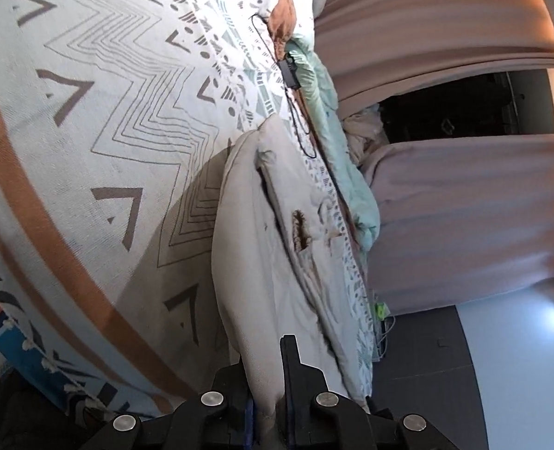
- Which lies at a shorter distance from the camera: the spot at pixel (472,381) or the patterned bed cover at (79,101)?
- The patterned bed cover at (79,101)
